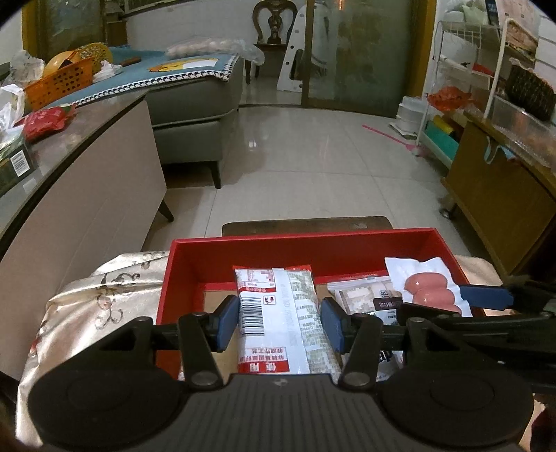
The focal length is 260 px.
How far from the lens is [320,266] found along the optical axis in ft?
0.883

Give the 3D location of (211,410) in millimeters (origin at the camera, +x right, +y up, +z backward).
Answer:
(-16, -38, -48)

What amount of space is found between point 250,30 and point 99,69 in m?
2.068

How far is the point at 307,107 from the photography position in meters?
1.538

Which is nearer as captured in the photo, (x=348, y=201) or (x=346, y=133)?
(x=348, y=201)

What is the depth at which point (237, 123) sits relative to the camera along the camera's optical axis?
130.6cm

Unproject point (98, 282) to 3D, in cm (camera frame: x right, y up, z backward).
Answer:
(-20.7, -4.6, -23.8)

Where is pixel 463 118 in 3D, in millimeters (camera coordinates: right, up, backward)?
(684, 459, -704)

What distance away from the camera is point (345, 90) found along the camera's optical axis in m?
1.480

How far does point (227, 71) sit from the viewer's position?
0.563 metres

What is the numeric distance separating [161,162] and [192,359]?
0.790 m

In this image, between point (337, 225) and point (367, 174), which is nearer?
point (337, 225)

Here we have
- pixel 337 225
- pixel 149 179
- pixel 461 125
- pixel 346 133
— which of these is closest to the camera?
pixel 337 225

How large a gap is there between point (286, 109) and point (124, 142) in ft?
4.321

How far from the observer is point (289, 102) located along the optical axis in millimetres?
1625

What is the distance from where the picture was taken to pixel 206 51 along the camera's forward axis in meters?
0.782

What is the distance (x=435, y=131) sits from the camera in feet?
3.023

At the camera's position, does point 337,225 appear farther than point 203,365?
Yes

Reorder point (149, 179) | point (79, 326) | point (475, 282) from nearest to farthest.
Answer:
point (79, 326) → point (475, 282) → point (149, 179)

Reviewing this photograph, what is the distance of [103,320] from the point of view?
22.9cm

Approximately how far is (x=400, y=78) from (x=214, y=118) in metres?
1.422

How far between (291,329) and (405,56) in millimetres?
1857

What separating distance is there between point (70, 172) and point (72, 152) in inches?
1.15
